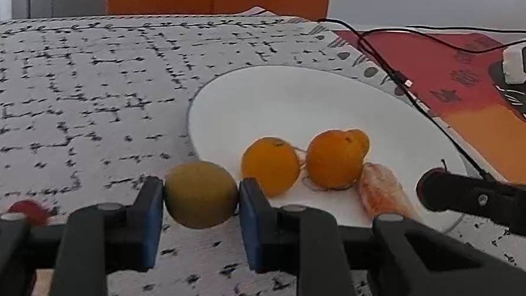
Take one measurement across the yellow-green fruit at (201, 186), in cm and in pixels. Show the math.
Actual size: about 2.2 cm
Endpoints: (201, 161), (201, 228)
Size in pixels = 228 - 161 = 67 px
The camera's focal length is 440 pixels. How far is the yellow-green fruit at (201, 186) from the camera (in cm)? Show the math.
Distance from the camera = focal length * actual size / size in pixels = 440 * 2.2 / 67 = 14.4 cm
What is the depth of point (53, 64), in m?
0.387
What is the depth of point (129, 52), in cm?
42.6
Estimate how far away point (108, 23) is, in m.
0.495
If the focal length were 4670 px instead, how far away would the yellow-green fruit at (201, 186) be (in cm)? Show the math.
Distance from the camera = focal length * actual size / size in pixels = 4670 * 2.2 / 67 = 153.3 cm
